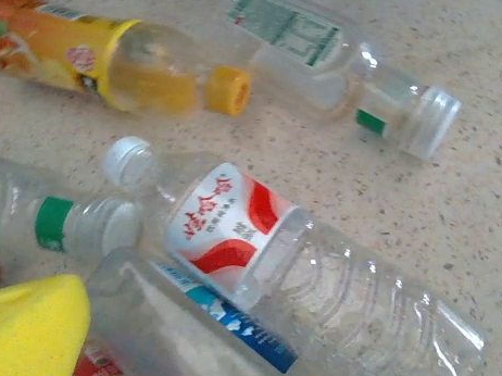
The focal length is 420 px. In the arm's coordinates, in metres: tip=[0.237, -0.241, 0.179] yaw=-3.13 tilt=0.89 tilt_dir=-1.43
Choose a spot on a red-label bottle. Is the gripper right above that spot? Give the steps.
Red-label bottle: pixel (300, 267)
Spot straight below the gripper: (335, 317)
Gap right in the image: about -0.015 m
Gap up in the image: about 0.021 m
Image right, in the arm's axes = (cos(yaw), sin(yaw)) = (cos(-3.13), sin(-3.13)) = (-1.000, -0.012)
Image up, in the arm's axes = (-sin(yaw), cos(yaw)) = (0.012, -1.000)
Move = gap right * image right + gap up * image up = -0.015 * (-1.000, -0.012) + 0.021 * (0.012, -1.000) = (0.015, -0.021) m
New position = tip + move = (0.237, -0.241) + (0.015, -0.021) = (0.252, -0.262) m
Length of the move = sqrt(0.015^2 + (-0.021)^2) = 0.026 m
Lined up (within 0.02 m)? 0.026 >= 0.02, so no
